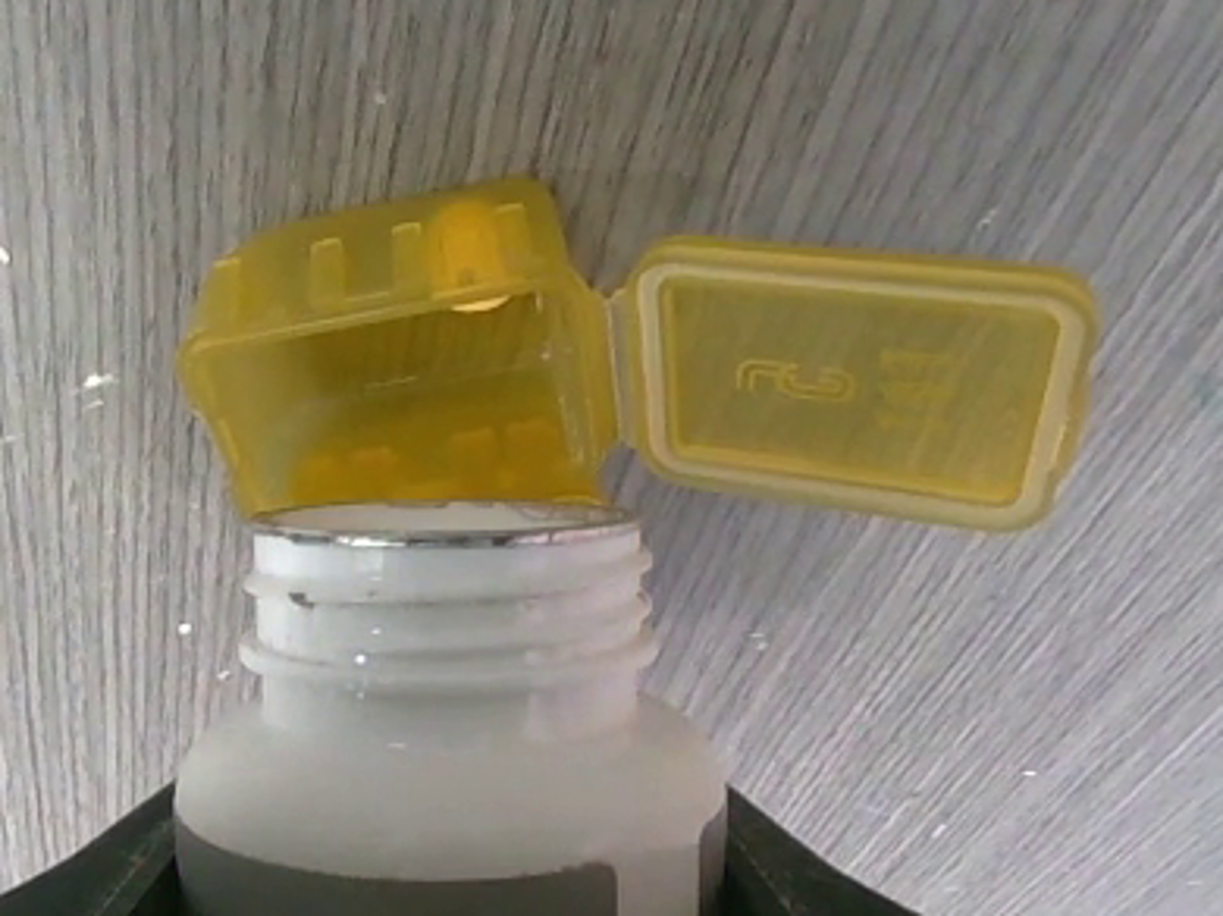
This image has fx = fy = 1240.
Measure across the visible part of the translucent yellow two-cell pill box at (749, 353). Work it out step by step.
Physical size: about 7.9 cm
Edges: (186, 342), (1086, 361)
Size in the image = sqrt((1086 - 186)^2 + (361 - 342)^2) = 900 px
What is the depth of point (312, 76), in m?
0.117
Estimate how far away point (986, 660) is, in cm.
19.6
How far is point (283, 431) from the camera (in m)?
0.124
